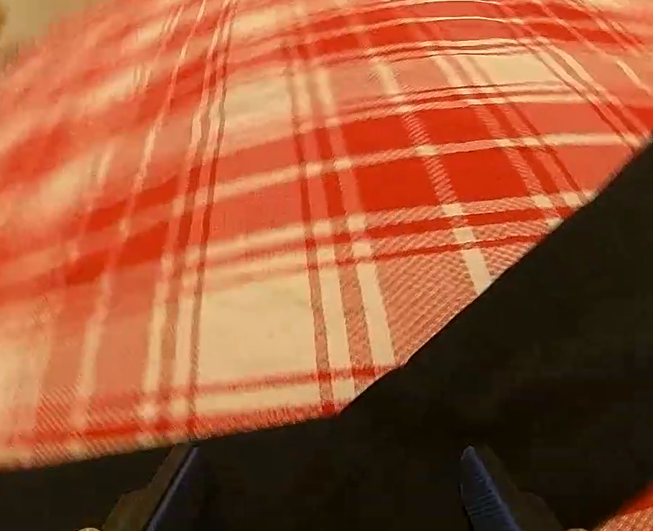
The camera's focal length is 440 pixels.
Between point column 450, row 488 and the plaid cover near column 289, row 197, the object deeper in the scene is the plaid cover near column 289, row 197.
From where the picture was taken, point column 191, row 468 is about 99 millimetres away.
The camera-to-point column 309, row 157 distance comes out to 212 millimetres.
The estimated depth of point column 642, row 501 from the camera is 88 millimetres.
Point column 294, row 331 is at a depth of 150 millimetres.
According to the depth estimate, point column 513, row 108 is 206 millimetres from the camera.
